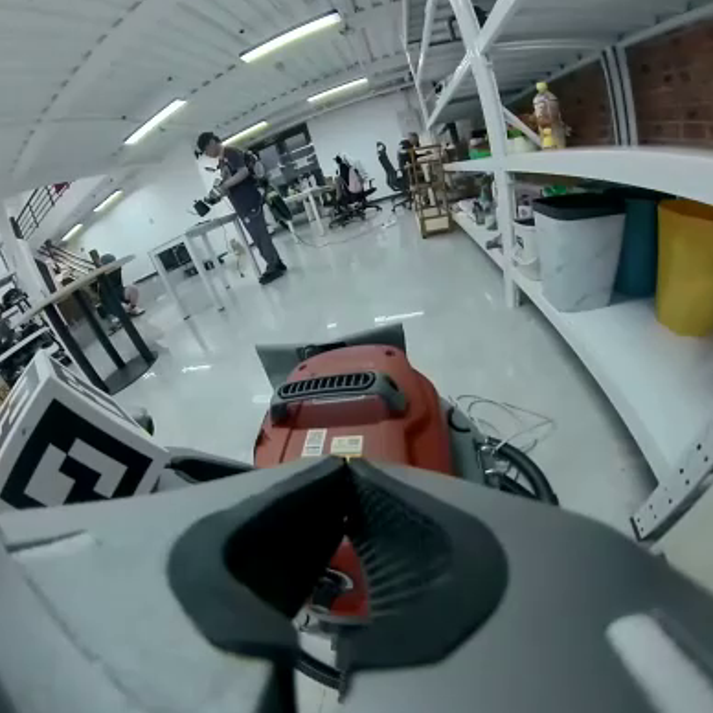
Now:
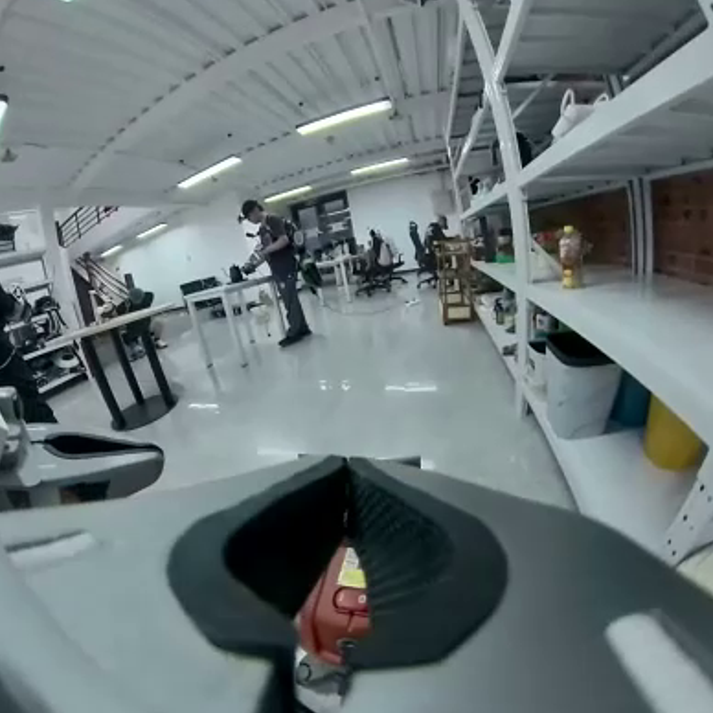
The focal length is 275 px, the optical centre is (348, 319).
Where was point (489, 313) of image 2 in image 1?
[468, 216]
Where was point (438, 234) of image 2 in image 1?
[408, 150]
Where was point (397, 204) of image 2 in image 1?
[363, 131]
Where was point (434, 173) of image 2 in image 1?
[398, 93]
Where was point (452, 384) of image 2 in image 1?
[439, 293]
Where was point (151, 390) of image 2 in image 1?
[131, 354]
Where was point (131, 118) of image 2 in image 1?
[62, 83]
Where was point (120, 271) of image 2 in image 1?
[84, 250]
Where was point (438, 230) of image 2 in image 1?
[408, 148]
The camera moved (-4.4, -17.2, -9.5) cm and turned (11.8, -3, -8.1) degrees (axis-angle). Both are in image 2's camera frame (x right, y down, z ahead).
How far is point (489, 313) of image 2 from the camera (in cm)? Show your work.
Same point in image 1: (468, 216)
Lens distortion: too large to triangulate
Depth by eye ≈ 207.8 cm
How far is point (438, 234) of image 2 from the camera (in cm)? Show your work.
Same point in image 1: (408, 150)
Lens distortion: too large to triangulate
Depth by eye ≈ 441.5 cm
